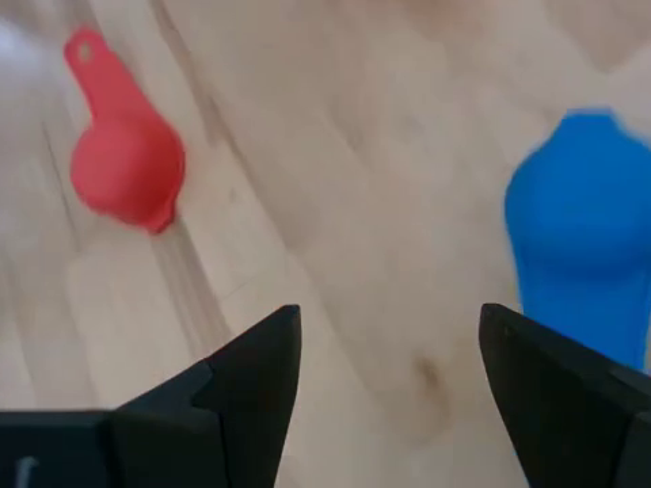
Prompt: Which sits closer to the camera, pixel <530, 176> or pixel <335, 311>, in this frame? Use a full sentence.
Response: Pixel <530, 176> and pixel <335, 311> differ in depth, and the closer of them is pixel <530, 176>.

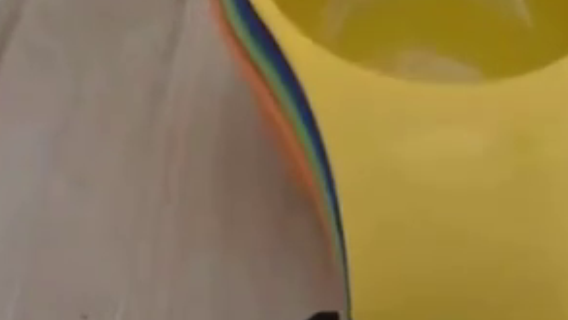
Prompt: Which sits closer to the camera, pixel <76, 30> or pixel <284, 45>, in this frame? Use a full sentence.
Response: Pixel <76, 30> and pixel <284, 45> differ in depth, and the closer of them is pixel <284, 45>.

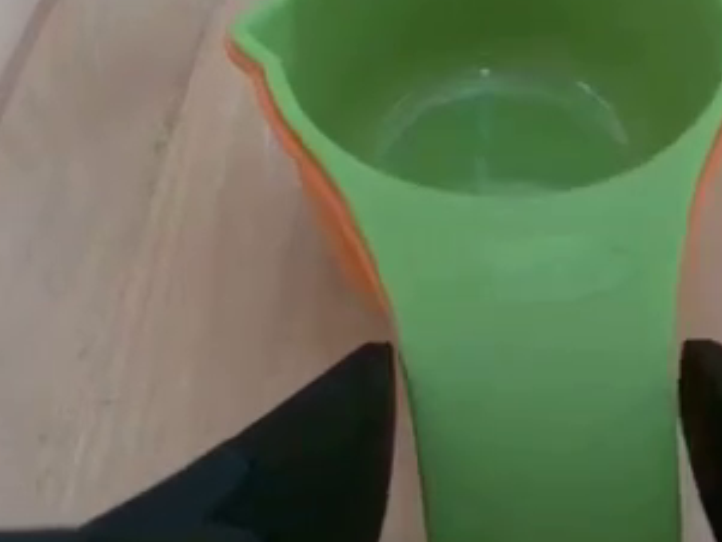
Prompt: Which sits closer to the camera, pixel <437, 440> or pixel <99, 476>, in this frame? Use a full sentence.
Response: Pixel <437, 440> and pixel <99, 476> differ in depth, and the closer of them is pixel <437, 440>.

